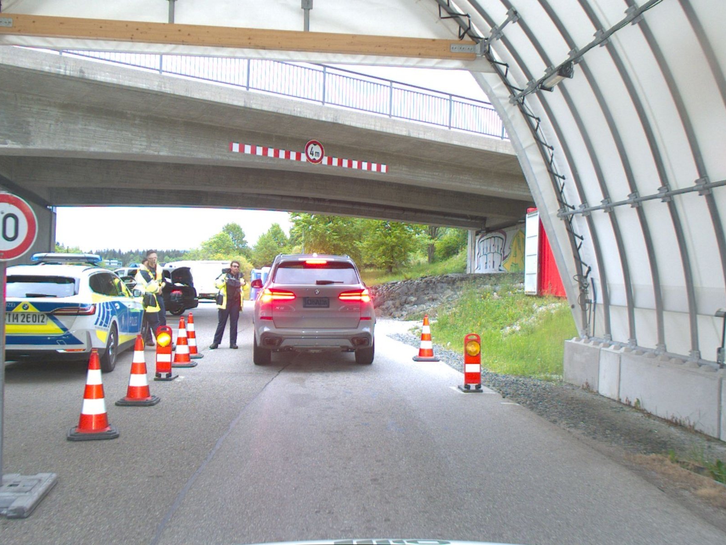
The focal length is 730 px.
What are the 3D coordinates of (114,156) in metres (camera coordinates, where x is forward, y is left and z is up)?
(20.70, 7.07, 3.15)

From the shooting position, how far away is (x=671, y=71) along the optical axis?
23.9ft

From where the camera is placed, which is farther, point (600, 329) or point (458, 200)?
point (458, 200)

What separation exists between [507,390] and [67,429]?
17.7ft

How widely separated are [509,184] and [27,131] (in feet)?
58.0

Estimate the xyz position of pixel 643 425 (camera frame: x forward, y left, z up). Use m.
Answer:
(7.79, -2.96, -1.53)

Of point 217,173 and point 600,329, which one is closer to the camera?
point 600,329

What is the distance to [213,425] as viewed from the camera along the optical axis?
24.0 feet

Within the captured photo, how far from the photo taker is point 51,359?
9.73m

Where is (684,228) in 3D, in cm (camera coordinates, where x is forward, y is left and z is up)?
(813, -354, 46)

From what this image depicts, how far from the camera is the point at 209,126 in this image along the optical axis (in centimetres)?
2195

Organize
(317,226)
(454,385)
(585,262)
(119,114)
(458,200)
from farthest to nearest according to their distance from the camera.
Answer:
(317,226), (458,200), (119,114), (585,262), (454,385)

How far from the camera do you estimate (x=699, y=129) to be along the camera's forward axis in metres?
7.33

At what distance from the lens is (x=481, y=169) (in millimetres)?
28198

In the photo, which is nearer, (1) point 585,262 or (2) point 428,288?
(1) point 585,262

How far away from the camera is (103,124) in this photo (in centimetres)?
2022

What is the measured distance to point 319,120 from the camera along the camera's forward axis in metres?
21.6

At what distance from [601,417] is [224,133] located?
16.7 metres

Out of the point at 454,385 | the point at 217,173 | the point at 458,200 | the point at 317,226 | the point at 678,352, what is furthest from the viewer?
the point at 317,226

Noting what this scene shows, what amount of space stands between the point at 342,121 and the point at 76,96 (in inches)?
296

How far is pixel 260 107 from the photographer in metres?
20.6

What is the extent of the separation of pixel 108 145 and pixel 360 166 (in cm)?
845

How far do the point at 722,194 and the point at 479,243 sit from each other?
3549 centimetres
